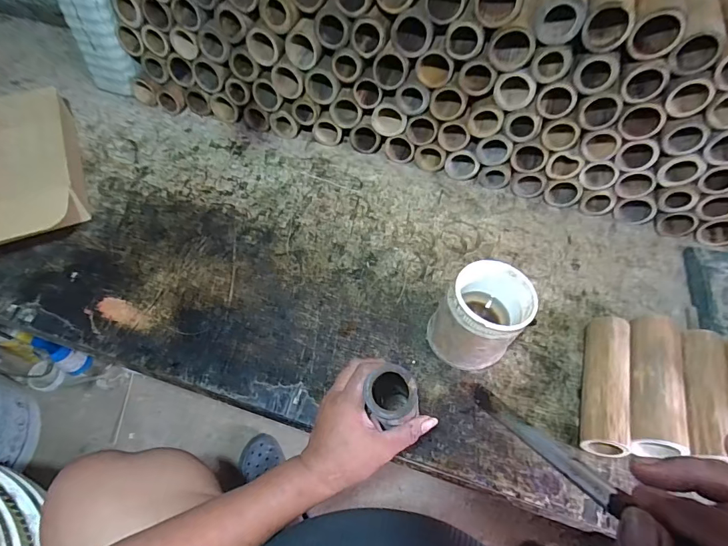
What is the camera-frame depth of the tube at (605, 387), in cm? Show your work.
Opposite edges: (605, 317), (604, 458)
Physical span across the line of sight ≈ 18.1 cm
Span in pixels = √((605 − 604)² + (458 − 317)²) = 141 px
Focal length ≈ 420 px
Distance = focal length × physical span / span in pixels = 420 × 18.1 / 141 = 53.9 cm
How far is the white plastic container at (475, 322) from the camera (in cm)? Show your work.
Opposite edges: (515, 267), (451, 367)
Physical span across the line of sight ≈ 15.4 cm
Span in pixels = √((515 − 451)² + (367 − 267)²) = 119 px
Distance = focal length × physical span / span in pixels = 420 × 15.4 / 119 = 54.4 cm
